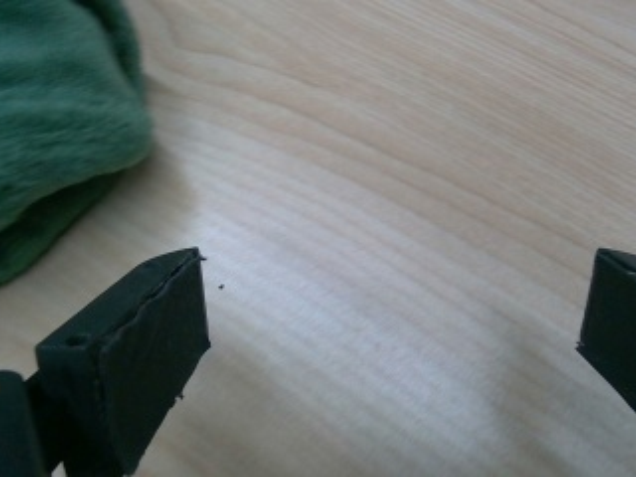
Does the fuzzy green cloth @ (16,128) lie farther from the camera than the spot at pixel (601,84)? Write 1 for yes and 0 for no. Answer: 0
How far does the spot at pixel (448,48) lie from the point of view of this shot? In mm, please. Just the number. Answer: 161
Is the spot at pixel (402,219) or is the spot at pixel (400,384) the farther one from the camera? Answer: spot at pixel (402,219)
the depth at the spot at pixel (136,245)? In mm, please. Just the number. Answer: 135
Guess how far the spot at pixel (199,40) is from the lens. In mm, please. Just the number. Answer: 172
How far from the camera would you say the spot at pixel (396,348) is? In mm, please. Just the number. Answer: 114
